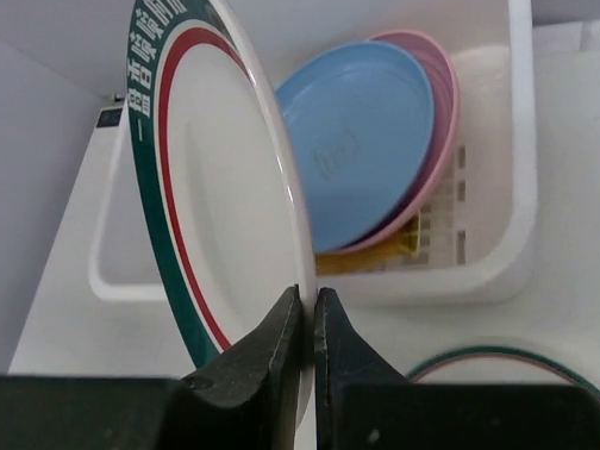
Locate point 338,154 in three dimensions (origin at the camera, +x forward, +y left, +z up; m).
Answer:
(0.408, -0.034, 0.061)

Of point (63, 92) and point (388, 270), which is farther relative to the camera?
point (63, 92)

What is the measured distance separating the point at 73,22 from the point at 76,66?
0.429ft

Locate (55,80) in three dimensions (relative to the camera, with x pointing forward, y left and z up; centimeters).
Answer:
(80.2, 40.2, 23.7)

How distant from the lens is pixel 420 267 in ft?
1.221

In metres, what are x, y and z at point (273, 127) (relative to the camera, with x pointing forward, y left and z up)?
(0.132, 0.007, 0.027)

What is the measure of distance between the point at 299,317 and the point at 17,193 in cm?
79.0

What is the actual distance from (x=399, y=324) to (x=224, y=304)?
8.01 inches

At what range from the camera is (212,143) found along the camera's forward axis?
22.3cm

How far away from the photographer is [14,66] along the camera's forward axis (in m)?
0.756

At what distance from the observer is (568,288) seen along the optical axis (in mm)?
332

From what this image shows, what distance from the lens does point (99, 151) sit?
2.573ft

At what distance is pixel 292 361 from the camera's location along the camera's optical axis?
101mm

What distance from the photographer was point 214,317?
250 millimetres

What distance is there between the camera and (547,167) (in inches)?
14.62

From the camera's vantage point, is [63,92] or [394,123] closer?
[394,123]

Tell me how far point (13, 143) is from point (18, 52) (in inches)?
5.47

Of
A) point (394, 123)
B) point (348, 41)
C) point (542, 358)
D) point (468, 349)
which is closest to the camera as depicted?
point (542, 358)

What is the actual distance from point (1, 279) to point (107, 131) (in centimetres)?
28.6

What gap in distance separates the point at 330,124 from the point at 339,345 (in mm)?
351

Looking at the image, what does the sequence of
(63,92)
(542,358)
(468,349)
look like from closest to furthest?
(542,358), (468,349), (63,92)

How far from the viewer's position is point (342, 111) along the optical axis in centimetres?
42.1

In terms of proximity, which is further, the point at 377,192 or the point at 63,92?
the point at 63,92
